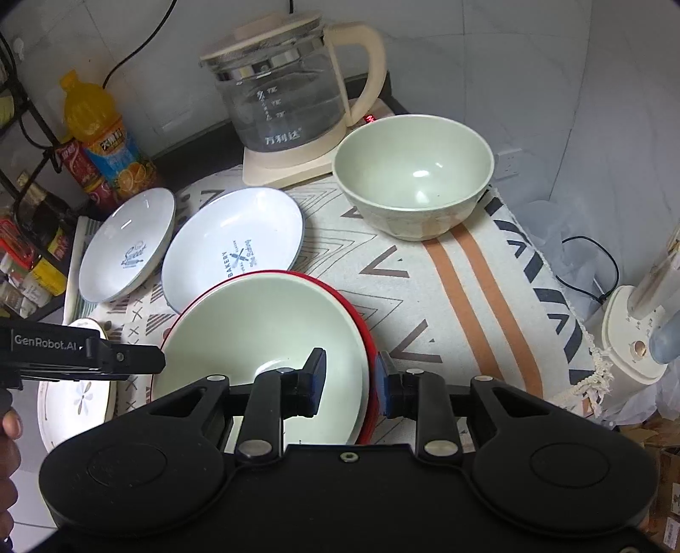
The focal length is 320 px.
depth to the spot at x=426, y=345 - 0.246 metres
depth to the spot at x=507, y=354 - 0.228 metres
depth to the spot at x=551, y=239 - 0.737 metres
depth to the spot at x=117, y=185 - 0.383 metres
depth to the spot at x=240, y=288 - 0.189 metres
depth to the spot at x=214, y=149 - 0.456 metres
